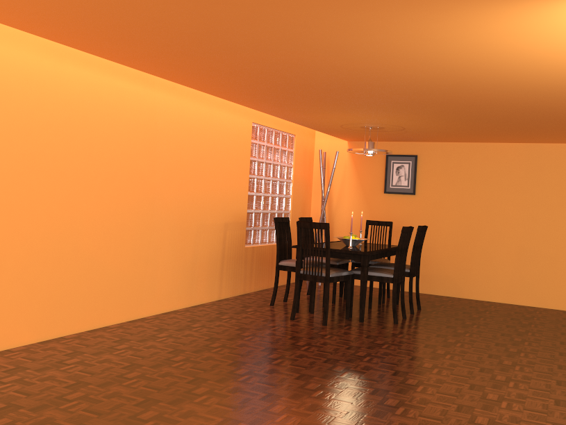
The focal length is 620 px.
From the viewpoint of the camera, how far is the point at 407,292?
703cm

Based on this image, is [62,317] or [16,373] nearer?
[16,373]

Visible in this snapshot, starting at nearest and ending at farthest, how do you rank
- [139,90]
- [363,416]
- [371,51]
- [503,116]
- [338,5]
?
[338,5] < [363,416] < [371,51] < [139,90] < [503,116]

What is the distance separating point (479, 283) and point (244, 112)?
3173mm

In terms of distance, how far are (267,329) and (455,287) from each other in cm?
308

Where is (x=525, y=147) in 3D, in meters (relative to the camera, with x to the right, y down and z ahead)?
(2.57, -0.69, 6.61)

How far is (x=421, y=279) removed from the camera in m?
7.06

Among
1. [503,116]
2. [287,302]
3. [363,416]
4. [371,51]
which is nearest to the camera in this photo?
[363,416]

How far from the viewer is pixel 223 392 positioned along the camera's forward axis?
3.04 metres

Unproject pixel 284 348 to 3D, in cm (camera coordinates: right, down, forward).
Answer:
(1, 88, 401)

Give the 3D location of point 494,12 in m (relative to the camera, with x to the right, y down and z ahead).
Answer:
(0.80, -0.76, 2.35)

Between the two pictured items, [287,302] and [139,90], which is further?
[287,302]

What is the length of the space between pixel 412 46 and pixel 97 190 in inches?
91.6

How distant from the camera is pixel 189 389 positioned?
304 cm

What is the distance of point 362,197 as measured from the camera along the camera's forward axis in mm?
7351

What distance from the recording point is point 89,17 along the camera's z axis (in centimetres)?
267

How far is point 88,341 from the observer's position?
152 inches

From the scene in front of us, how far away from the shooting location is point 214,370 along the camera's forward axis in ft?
11.2

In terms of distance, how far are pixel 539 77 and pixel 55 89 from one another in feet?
9.29

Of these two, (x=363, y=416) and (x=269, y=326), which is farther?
(x=269, y=326)

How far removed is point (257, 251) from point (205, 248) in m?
1.04

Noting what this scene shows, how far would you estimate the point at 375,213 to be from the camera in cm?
729

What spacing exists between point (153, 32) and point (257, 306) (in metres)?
3.14
